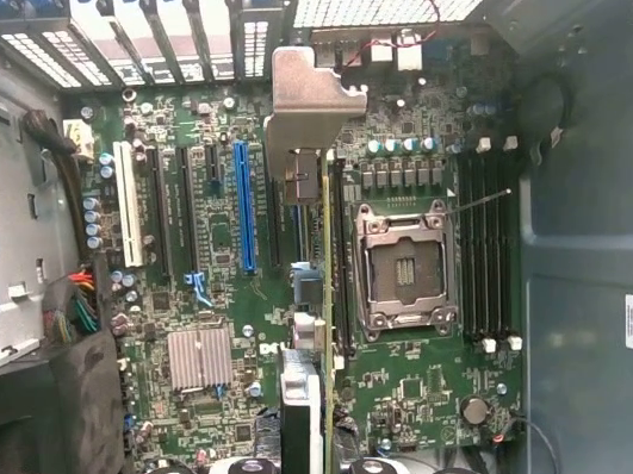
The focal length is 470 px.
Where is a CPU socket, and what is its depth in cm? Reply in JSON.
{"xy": [403, 251], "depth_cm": 35.1}
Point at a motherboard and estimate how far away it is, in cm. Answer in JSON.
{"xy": [217, 273], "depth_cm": 34.6}
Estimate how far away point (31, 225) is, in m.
0.273
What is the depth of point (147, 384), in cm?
35.0
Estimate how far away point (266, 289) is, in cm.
35.0
